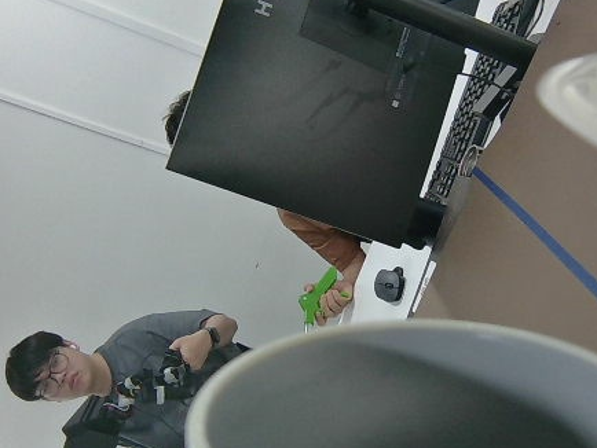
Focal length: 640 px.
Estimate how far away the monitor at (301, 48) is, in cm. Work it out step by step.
True size ≈ 31.7 cm
Opposite edges: (213, 29), (453, 83)
Apparent size = √((453 - 213)² + (83 - 29)²) = 246 px
Depth = focal length · true size / apparent size = 640 · 31.7 / 246 = 82.5 cm
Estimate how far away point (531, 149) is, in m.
0.64
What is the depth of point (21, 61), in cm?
238.1
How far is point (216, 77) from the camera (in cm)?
76.9
